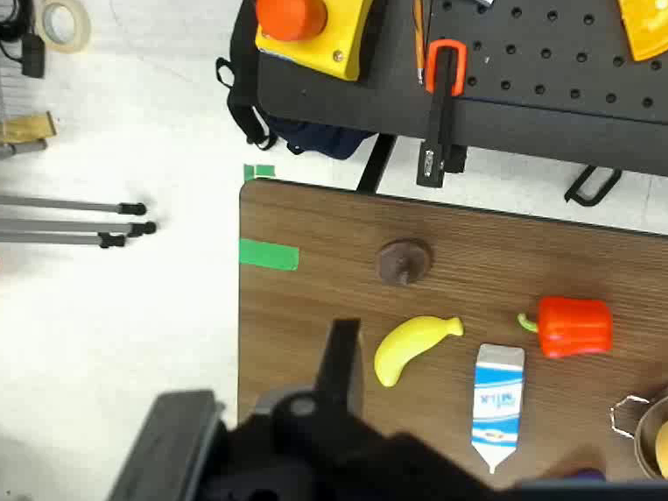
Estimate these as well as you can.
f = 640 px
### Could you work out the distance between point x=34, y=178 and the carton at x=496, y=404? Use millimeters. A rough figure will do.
1408

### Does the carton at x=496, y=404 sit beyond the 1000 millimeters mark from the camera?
No

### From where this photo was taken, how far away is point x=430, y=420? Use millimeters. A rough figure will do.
601

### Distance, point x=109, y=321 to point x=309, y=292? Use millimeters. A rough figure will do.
1191

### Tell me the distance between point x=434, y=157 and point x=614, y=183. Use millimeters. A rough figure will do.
717

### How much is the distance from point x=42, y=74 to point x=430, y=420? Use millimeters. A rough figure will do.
1288

